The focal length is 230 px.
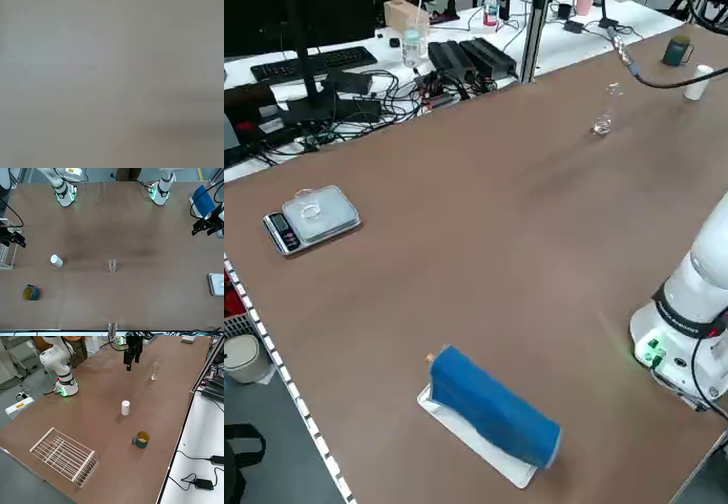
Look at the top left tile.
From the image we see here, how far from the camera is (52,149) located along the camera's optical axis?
630 millimetres

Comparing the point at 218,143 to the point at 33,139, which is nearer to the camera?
the point at 218,143

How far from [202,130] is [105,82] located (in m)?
0.296

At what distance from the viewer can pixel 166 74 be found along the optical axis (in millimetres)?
596

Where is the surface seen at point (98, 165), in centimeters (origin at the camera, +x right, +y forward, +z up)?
(-3.8, 62.1, -22.5)

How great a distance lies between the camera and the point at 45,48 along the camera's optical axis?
61.5cm

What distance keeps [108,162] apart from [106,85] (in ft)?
0.701

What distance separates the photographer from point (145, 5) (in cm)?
59.2

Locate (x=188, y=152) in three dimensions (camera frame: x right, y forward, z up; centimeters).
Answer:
(21.1, 60.1, -19.1)

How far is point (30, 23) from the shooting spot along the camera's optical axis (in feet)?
2.016

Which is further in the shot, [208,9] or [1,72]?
[1,72]

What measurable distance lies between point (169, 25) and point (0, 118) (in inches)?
19.77

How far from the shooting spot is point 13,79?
62.7 centimetres

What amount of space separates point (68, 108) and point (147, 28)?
29.3 centimetres

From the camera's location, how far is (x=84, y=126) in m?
0.618

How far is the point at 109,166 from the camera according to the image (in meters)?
0.620

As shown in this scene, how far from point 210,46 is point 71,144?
1.490ft

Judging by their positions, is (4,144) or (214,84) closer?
(214,84)

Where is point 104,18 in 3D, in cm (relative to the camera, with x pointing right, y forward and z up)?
(-1.8, 60.0, 16.6)

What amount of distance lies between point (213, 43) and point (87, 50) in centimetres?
32.9

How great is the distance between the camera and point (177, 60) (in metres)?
0.592
